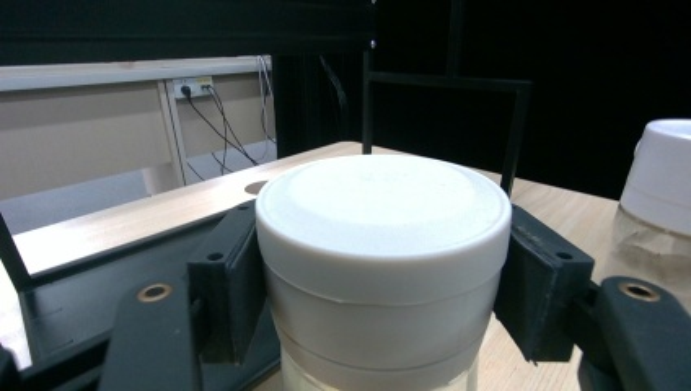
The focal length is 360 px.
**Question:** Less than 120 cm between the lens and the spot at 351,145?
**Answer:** Yes

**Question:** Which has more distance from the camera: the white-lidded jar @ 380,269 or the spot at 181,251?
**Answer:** spot at 181,251

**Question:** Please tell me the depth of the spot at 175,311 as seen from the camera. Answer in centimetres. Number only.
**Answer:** 6.5

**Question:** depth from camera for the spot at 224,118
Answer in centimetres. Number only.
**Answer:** 159.8

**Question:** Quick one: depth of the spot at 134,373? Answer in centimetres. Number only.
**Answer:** 5.2

